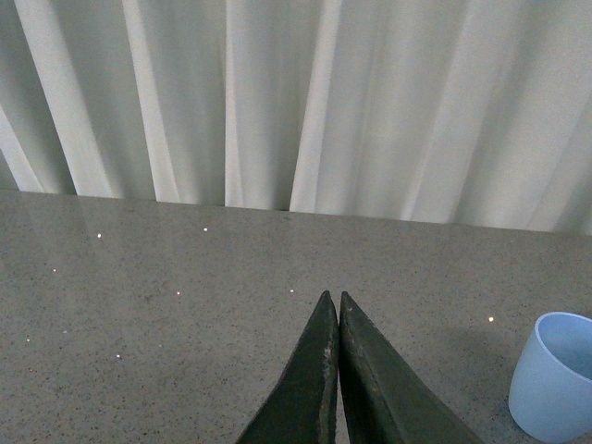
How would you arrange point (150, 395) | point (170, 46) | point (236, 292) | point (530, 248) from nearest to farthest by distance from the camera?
point (150, 395)
point (236, 292)
point (170, 46)
point (530, 248)

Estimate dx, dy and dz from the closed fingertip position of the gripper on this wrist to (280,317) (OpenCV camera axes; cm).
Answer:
(-2.7, 8.9, 35.2)

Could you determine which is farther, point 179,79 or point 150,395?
point 179,79

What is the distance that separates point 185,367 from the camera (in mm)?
388

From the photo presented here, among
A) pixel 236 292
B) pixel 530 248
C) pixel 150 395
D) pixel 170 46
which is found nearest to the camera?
pixel 150 395

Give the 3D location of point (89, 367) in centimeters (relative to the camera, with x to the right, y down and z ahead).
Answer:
(-21.6, 14.6, 38.2)

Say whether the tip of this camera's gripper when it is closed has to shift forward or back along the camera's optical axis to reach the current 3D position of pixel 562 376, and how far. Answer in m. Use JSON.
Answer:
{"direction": "forward", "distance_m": 0.183}

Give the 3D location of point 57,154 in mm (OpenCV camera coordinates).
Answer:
(-432, -134, 664)

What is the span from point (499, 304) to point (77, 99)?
2.254 ft

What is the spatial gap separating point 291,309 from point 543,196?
0.48m

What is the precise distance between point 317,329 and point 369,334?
0.037 feet

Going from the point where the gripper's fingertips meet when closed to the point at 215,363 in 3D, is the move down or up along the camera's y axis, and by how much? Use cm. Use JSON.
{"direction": "down", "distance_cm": 12.4}

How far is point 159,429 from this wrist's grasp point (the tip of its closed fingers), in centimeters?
31.1

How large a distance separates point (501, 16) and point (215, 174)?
1.612 ft

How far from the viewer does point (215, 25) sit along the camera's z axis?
535 mm

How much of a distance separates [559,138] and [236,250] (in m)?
0.52

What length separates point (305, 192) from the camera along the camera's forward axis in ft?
2.12

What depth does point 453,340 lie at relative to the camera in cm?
43.5

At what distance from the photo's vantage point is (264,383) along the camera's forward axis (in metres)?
0.38

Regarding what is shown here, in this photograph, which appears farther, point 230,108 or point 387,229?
point 387,229

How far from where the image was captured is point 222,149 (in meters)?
0.65

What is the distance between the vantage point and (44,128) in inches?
24.93

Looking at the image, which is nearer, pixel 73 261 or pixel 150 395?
pixel 150 395

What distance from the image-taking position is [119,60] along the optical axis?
561 mm

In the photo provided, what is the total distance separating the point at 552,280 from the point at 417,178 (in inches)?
9.88

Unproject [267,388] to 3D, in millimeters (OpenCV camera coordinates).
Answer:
(-28, 162, 372)

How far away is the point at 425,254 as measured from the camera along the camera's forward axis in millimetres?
578
